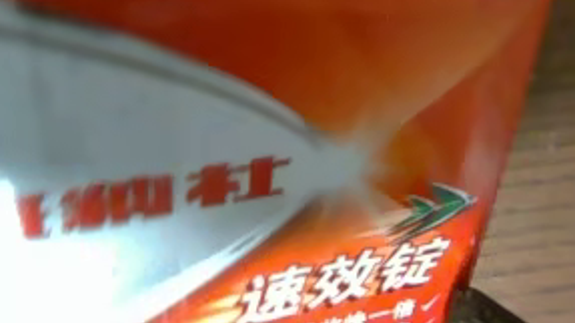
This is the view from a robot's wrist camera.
How far away does the spot at (375, 209) sit from the point where this was shot (centimeters)? 8.1 centimeters
Which is at a greater distance from the camera, the spot at (131, 37) or the spot at (441, 165)? the spot at (441, 165)
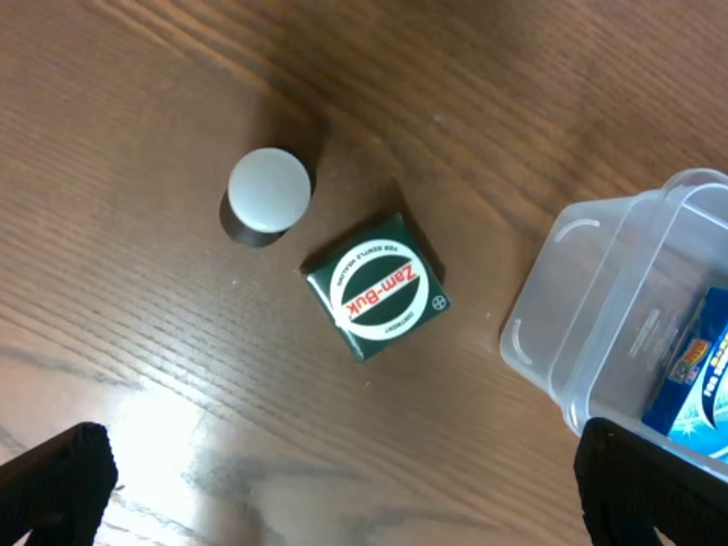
How far away does the spot at (123, 346) sit from the point where this was shot (centimeters)? 27.6 centimeters
Which is at a greater distance from the camera, the spot at (131, 21) or the spot at (598, 172)? the spot at (598, 172)
